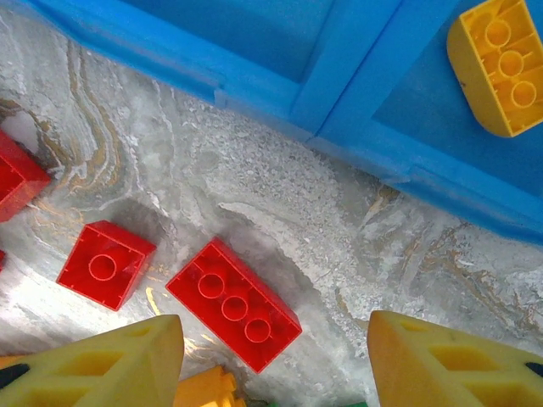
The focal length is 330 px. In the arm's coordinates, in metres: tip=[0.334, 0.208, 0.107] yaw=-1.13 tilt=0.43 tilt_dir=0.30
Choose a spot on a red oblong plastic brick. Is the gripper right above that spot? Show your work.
Red oblong plastic brick: pixel (215, 286)
Spot straight below the gripper: (264, 265)
Offset right in the picture ≈ -0.025 m
Offset up in the picture ≈ -0.007 m
Picture right, in the arm's axes = (cos(yaw), sin(yaw)) = (cos(-1.13), sin(-1.13)) = (0.427, -0.904)
Picture up, in the arm's axes = (-sin(yaw), cos(yaw)) = (0.904, 0.427)
Move = offset right × picture right + offset up × picture up = -0.025 × (0.427, -0.904) + (-0.007) × (0.904, 0.427) = (-0.017, 0.020) m
Goal = tip + move = (0.334, 0.208) + (-0.017, 0.020) = (0.317, 0.228) m
Length of the move = √((-0.017)² + 0.020²) = 0.026 m
Lined up (within 0.02 m)? 0.026 ≥ 0.02, so no
